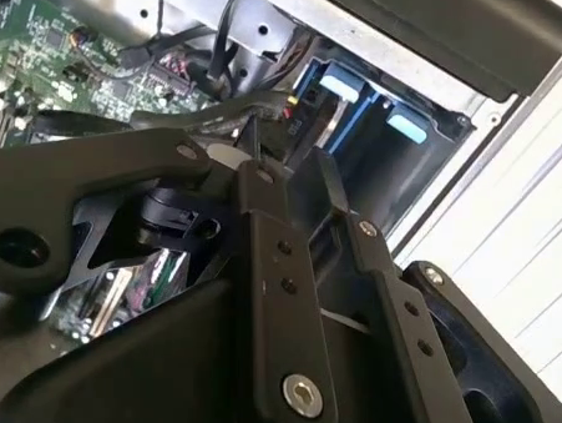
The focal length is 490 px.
| depth to pixel (284, 251) | 9.3 centimetres. |
| distance from pixel (416, 190) to pixel (284, 251) | 14.4 centimetres. |
| farther one between pixel (536, 262) and pixel (91, 190) | Pixel (536, 262). |
| pixel (536, 262) ↔ pixel (332, 242) distance | 32.6 centimetres. |
| pixel (202, 5) depth (from camera) | 24.3 centimetres. |
